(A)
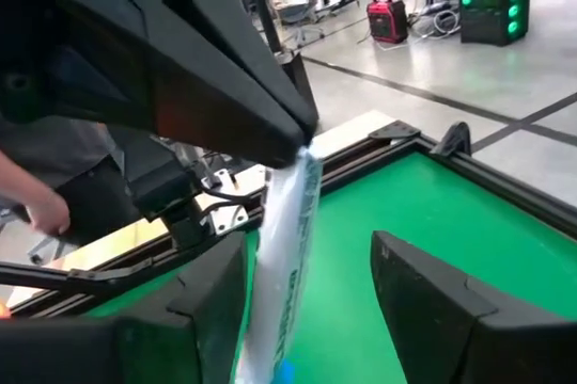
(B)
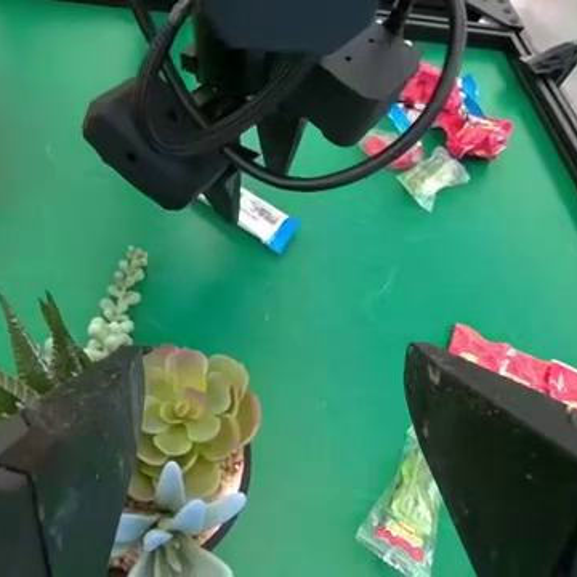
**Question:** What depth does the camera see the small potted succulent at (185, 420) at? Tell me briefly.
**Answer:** Somewhere near 8.5 inches.

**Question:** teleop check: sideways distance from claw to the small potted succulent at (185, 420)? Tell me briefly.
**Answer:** From here, 1.0 inches to the left.

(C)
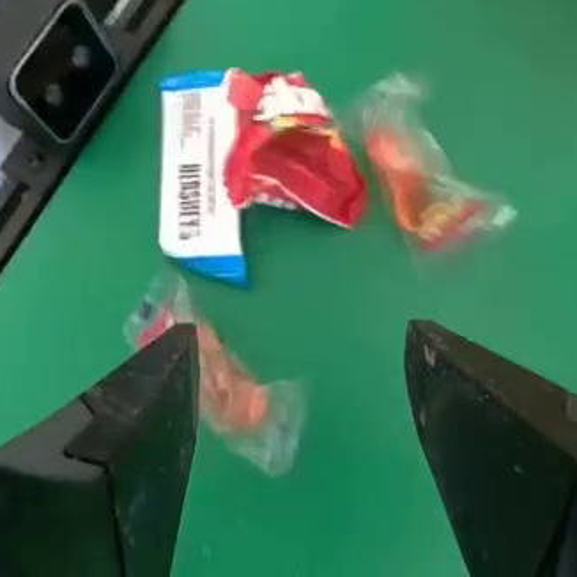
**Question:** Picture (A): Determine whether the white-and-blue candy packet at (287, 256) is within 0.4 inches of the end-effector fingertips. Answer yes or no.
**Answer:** No.

